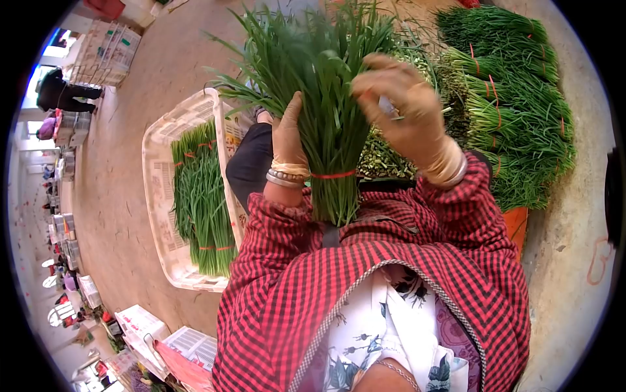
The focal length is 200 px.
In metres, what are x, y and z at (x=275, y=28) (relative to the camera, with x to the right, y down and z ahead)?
(-0.065, -0.277, 0.232)

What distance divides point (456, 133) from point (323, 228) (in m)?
0.619

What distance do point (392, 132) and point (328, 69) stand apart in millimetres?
153

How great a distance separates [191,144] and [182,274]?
57.7 centimetres

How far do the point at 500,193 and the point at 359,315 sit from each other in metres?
0.867

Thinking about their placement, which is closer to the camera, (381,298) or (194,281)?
(381,298)

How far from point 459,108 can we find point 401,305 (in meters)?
0.666

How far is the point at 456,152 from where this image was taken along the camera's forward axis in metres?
0.197

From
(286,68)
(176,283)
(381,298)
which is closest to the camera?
(381,298)

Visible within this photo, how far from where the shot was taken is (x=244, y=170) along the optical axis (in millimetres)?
477

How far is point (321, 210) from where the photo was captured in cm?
39.2

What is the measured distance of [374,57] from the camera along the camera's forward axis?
0.181m

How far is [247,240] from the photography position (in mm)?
342

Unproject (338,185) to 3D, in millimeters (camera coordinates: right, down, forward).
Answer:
(41, -23, 353)

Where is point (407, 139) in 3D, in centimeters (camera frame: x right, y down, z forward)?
(9.6, -6.2, 18.8)

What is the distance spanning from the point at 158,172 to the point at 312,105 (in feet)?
2.708

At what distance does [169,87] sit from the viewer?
1.008m

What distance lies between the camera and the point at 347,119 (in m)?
0.283

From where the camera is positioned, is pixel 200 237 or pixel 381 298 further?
pixel 200 237

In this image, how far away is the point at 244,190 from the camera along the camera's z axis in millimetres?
485

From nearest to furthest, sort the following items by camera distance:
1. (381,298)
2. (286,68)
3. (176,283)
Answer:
1. (381,298)
2. (286,68)
3. (176,283)

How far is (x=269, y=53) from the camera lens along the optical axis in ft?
0.773
